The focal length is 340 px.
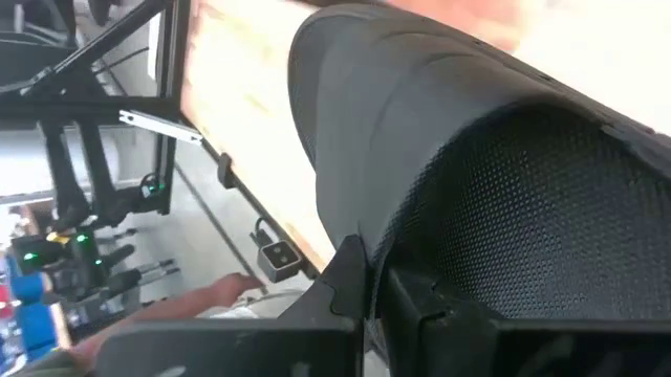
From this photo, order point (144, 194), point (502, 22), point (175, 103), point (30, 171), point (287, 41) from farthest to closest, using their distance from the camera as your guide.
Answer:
point (30, 171), point (144, 194), point (175, 103), point (287, 41), point (502, 22)

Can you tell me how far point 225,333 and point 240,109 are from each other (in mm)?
534

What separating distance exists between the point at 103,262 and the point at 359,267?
0.829 meters

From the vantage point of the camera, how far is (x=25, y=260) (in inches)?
24.67

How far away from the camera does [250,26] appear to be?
18.89 inches

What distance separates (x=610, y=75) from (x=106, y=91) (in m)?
0.715

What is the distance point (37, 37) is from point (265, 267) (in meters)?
4.251

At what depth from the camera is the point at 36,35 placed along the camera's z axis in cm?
322.1

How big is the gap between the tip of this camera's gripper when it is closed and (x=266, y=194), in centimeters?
42.2

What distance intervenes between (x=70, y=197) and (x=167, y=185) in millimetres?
181

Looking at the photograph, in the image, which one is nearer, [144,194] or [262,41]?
[262,41]

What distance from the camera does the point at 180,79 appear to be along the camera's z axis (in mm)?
663

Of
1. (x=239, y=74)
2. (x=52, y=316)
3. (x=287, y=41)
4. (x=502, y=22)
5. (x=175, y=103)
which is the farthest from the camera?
(x=52, y=316)

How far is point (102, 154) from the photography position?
0.726m

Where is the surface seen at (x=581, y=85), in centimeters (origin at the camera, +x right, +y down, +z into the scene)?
(16.6, -7.1, 22.6)

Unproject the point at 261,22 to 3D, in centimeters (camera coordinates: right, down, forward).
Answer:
(-10.0, -23.0, 46.1)

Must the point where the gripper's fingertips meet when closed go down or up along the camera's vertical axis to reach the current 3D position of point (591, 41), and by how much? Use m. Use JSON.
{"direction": "up", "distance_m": 0.116}

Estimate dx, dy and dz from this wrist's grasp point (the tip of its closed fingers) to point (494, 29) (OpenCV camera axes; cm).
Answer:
(11.2, -14.2, 14.9)

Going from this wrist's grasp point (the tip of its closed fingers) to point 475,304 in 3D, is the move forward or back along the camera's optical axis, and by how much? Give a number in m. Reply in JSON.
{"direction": "back", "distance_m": 0.046}

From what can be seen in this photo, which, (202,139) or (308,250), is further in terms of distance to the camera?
(202,139)

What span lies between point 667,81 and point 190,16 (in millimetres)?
654

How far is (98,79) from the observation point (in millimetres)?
602

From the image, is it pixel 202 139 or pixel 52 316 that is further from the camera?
pixel 52 316

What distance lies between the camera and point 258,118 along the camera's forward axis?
1.641 ft

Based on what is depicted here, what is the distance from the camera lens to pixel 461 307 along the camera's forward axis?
0.201 feet

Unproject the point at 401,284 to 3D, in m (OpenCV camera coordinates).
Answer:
(0.014, 0.020, 0.072)

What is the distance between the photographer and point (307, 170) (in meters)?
0.439
